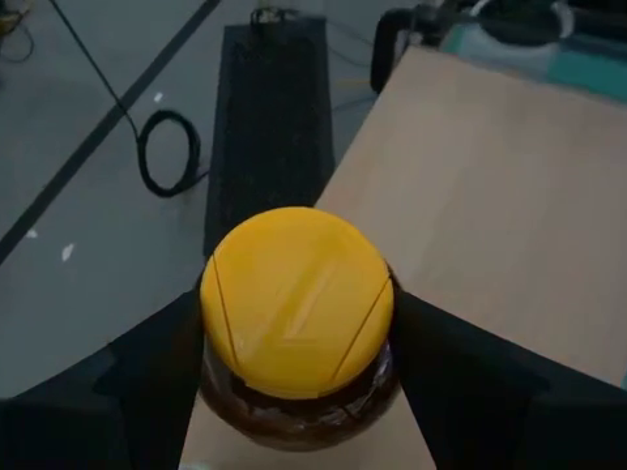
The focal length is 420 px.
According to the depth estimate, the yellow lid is 9.3 centimeters from the camera.
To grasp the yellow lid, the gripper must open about 4.3 centimeters.
